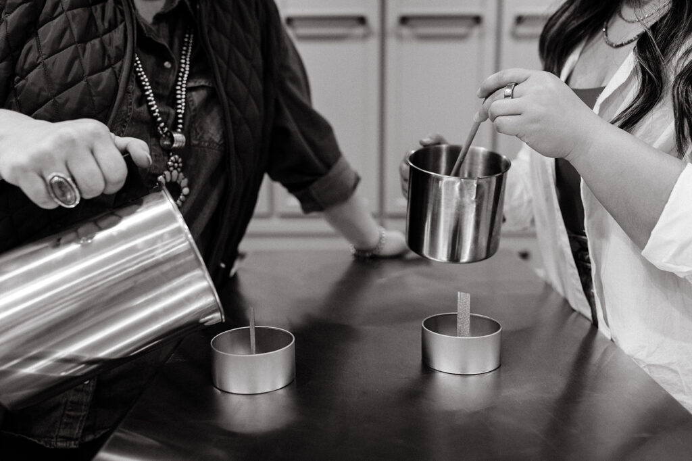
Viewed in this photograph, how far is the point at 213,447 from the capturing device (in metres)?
0.54

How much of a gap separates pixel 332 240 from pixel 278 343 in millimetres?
1595

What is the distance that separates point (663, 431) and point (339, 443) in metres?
0.28

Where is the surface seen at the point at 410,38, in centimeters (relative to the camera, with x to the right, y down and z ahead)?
(20, -60, 209)

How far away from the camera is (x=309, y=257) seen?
114 centimetres

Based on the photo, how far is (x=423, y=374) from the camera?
2.24ft

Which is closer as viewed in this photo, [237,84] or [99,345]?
[99,345]

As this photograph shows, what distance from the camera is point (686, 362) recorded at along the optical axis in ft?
2.69

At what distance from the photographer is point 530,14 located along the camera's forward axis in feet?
6.70

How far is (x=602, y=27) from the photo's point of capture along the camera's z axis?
3.39ft

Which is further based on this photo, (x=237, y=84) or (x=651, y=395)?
(x=237, y=84)

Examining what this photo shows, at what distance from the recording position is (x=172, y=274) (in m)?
0.60

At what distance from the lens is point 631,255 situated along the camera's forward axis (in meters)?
0.85

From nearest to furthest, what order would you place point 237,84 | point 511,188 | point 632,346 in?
point 632,346 < point 237,84 < point 511,188

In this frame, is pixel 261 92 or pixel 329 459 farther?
pixel 261 92

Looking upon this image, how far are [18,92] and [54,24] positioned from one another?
9cm

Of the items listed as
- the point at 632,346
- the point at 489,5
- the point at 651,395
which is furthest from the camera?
the point at 489,5

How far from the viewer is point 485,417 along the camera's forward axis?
589 mm

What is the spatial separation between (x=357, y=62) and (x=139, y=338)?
5.50ft

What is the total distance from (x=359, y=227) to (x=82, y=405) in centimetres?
53

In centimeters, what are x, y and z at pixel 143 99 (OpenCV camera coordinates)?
(-27, -17, 87)

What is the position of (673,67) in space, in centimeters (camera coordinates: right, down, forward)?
(40, -20, 81)

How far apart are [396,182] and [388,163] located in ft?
0.22
